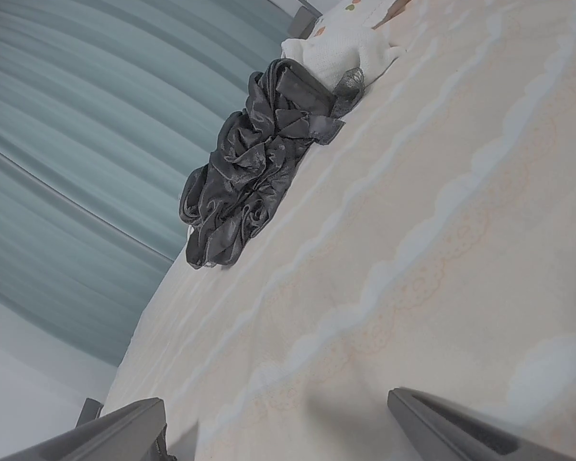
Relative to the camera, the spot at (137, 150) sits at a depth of 136.6 centimetres.
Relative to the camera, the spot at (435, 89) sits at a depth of 17.1 centimetres.
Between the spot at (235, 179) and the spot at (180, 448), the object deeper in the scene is the spot at (235, 179).
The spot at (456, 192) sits 10.6 centimetres from the camera.
